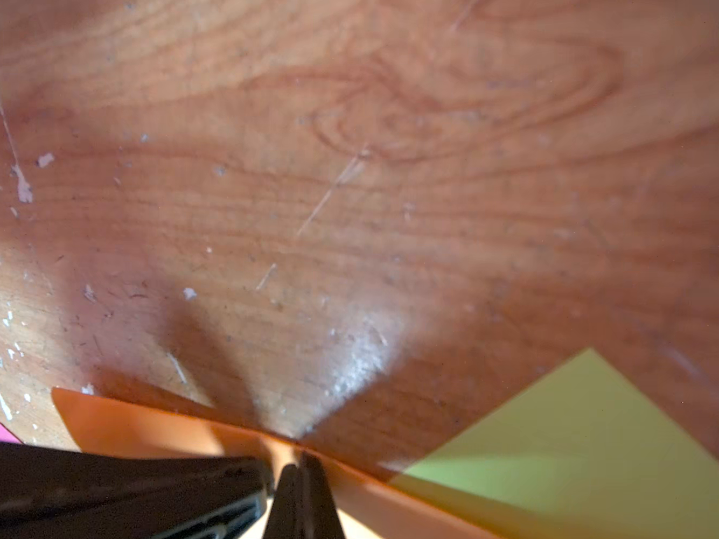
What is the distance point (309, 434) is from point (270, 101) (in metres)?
0.075

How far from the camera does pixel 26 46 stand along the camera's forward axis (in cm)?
9.6

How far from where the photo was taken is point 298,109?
2.84 inches

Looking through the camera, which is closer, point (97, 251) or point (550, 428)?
point (550, 428)

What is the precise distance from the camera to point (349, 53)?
0.218ft

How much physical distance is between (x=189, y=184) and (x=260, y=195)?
0.87 inches

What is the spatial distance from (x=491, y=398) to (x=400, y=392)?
17mm

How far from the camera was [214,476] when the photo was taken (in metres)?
0.086

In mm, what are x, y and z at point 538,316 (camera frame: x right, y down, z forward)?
(29, 8, 67)

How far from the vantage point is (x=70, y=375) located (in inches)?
5.38

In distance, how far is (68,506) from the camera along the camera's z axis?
6.8 centimetres

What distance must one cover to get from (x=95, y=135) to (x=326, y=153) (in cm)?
7.5

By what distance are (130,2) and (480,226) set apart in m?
0.092

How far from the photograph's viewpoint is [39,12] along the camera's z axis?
0.091m

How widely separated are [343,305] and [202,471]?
0.054 m

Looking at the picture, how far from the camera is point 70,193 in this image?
0.346 ft

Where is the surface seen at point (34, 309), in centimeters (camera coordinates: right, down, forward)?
(-13.9, 1.6, 13.4)

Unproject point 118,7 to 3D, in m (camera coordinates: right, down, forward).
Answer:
(-0.059, -0.060, 0.081)

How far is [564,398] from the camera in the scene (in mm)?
69

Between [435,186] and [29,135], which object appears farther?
[29,135]
